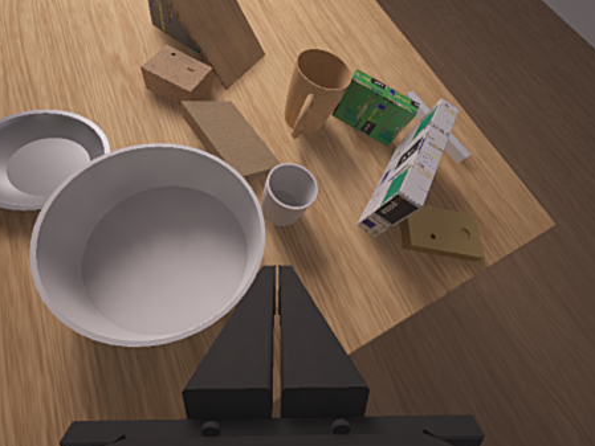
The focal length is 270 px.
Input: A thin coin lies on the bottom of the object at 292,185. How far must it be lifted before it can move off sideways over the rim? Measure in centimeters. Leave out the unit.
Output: 5.3
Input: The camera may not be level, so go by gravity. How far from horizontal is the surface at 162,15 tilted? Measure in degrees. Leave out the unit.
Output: 90
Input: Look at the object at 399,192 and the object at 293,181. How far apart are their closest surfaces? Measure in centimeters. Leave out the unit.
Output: 7.6
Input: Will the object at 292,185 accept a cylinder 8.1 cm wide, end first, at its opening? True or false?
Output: False
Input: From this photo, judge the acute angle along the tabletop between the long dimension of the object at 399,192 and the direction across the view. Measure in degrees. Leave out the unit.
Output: 59
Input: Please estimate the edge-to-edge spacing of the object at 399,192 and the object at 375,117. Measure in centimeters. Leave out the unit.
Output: 1.4
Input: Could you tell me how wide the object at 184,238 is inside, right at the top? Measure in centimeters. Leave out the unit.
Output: 16.4
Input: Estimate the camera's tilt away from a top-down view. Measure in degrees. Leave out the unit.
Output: 28
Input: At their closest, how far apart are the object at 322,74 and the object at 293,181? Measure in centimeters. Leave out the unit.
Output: 5.6
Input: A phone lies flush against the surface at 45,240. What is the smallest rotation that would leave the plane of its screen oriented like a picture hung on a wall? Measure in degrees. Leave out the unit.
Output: 2
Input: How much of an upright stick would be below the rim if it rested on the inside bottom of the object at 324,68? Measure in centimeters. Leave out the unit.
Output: 8.4
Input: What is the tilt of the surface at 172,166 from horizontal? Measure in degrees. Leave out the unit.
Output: 87
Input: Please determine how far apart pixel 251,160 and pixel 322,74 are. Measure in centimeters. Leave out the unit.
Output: 16.6
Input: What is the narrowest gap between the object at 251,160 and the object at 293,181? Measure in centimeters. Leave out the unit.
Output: 2.4
